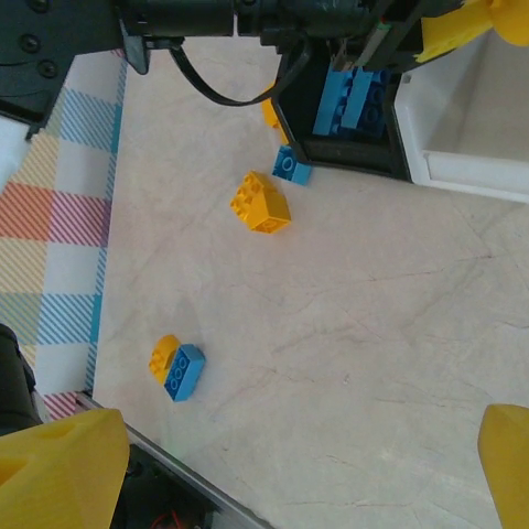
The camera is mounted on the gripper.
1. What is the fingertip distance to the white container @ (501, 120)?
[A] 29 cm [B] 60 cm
[A]
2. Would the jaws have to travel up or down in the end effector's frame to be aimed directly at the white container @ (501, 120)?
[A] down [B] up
[B]
